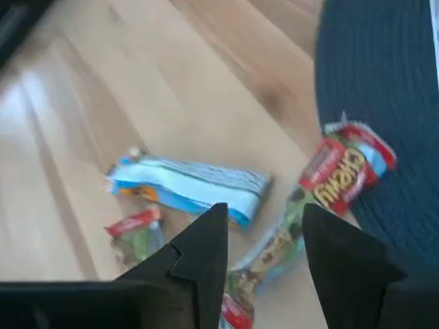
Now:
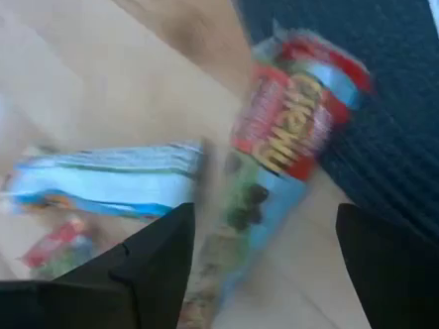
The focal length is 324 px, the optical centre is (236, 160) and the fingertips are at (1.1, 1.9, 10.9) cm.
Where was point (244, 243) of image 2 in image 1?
[294, 248]
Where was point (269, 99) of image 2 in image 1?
[330, 160]
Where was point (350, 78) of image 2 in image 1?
[383, 159]
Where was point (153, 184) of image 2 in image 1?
[231, 196]
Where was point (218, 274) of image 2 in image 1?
[270, 266]
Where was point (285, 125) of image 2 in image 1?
[337, 178]
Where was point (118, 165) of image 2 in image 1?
[208, 178]
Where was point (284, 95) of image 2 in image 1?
[340, 160]
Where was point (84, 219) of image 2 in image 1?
[160, 210]
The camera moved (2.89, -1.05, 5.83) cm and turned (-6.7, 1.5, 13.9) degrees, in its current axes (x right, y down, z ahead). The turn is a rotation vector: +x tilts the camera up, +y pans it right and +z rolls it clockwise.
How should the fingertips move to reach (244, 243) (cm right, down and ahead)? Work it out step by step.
Match in image 1: (294, 248)
Lens distortion: small
Corrected for the turn = (294, 248) rotated by (6.7, -1.5, -13.9) degrees = (299, 194)
Disparity in x = 299 − 244 = 55 px
Pixels from centre = 299 − 236 = 63 px
Depth = (focal length × move right − pixels from centre × move ahead) ÷ disparity = (324 × 2.89 − 63 × 5.83) ÷ 55 = (936.36 − 367.29) ÷ 55 = 569.07 ÷ 55 = 10.3 cm
Right of the camera = (x − centre x) × depth ÷ focal length = (244 − 236) × 10.3 ÷ 324 = 0.3 cm
Down from the camera = (y − centre y) × depth ÷ focal length = (243 − 160) × 10.3 ÷ 324 = 2.6 cm
Offset = (right, down, depth) − fingertips = (0.3, 2.6, 10.3) − (1.1, 1.9, 10.9) = (-0.8, 0.7, -0.6) cm
Would closing now pinch that exact spot? yes
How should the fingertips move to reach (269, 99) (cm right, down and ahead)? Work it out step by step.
Match in image 1: (330, 160)
Lens distortion: small
Corrected for the turn = (330, 160) rotated by (6.7, -1.5, -13.9) degrees = (315, 101)
Disparity in x = 315 − 269 = 46 px
Pixels from centre = 315 − 236 = 79 px
Depth = (focal length × move right − pixels from centre × move ahead) ÷ disparity = (324 × 2.89 − 79 × 5.83) ÷ 46 = (936.36 − 460.57) ÷ 46 = 475.79 ÷ 46 = 10.3 cm
Right of the camera = (x − centre x) × depth ÷ focal length = (269 − 236) × 10.3 ÷ 324 = 1.0 cm
Down from the camera = (y − centre y) × depth ÷ focal length = (99 − 160) × 10.3 ÷ 324 = -1.9 cm
Offset = (right, down, depth) − fingertips = (1.0, -1.9, 10.3) − (1.1, 1.9, 10.9) = (-0.1, -3.8, -0.6) cm
Would closing now pinch that exact spot? no
